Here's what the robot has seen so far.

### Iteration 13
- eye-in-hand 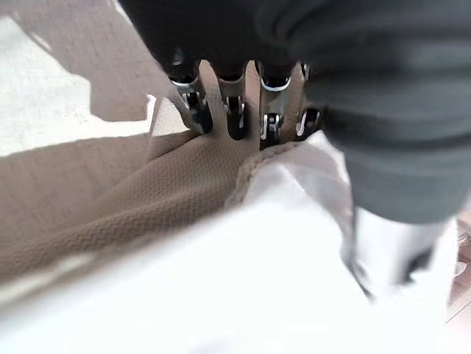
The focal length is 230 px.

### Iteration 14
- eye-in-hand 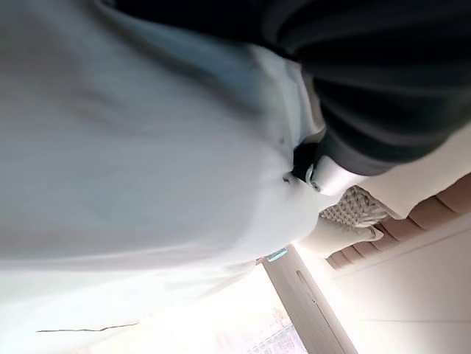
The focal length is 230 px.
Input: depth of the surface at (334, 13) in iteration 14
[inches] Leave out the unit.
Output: 4.0
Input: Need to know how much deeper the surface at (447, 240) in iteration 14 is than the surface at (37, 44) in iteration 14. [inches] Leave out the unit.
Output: 34.5
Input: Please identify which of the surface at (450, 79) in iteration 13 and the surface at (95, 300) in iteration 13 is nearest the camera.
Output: surface at (450, 79) in iteration 13
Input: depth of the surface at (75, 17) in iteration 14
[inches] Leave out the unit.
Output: 3.8
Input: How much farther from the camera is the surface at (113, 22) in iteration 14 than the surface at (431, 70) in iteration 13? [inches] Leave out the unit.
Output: 1.5
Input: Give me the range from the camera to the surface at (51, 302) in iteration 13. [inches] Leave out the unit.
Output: 4.3
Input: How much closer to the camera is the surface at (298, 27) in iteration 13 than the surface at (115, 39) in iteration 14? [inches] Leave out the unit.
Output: 1.2
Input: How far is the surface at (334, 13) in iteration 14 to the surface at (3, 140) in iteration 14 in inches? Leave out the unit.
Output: 6.6
